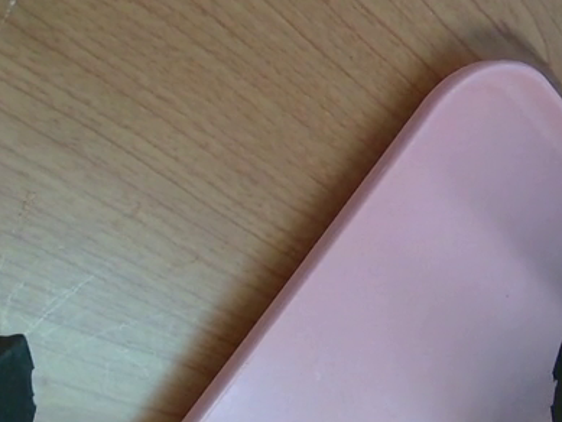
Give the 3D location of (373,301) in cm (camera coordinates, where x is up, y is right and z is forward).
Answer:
(-3.4, 3.6, 22.0)

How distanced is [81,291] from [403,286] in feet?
0.391

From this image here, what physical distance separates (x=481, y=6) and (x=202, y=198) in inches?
4.54

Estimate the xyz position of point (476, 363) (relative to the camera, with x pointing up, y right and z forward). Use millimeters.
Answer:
(-69, 89, 261)

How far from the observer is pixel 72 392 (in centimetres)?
18.7

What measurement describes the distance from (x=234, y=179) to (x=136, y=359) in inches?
2.70

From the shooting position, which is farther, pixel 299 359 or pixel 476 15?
pixel 299 359

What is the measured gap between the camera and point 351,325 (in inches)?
8.68

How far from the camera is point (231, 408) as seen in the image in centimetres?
21.2

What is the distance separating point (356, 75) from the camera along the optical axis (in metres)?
0.181

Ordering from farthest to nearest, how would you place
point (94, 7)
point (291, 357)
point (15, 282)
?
point (291, 357), point (15, 282), point (94, 7)

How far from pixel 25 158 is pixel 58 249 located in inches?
1.15

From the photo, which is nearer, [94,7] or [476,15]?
[94,7]

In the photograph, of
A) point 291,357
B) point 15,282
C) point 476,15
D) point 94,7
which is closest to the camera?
point 94,7

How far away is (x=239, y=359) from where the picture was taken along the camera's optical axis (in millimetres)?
197

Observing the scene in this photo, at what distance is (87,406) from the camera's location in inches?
7.54

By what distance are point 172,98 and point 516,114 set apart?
0.128 meters

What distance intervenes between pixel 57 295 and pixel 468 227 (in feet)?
0.499

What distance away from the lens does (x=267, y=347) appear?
0.205m

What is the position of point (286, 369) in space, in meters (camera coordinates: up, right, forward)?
(-0.058, 0.002, 0.215)

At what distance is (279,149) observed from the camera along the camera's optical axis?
0.181m

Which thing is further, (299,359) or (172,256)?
(299,359)

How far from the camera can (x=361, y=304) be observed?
0.218m
